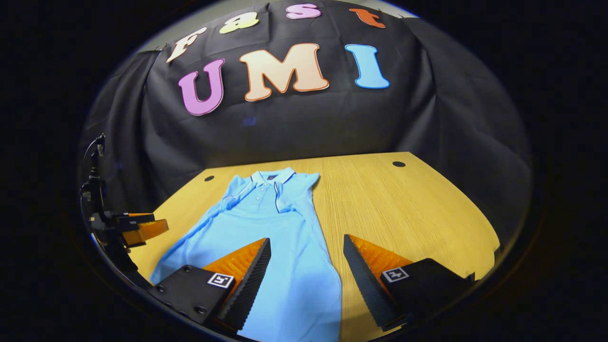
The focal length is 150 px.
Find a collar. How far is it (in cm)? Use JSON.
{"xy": [281, 175], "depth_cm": 54.9}
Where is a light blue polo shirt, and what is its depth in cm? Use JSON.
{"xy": [264, 208], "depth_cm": 38.8}
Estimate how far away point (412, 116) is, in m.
0.57
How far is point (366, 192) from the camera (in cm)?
39.9
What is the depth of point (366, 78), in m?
0.49
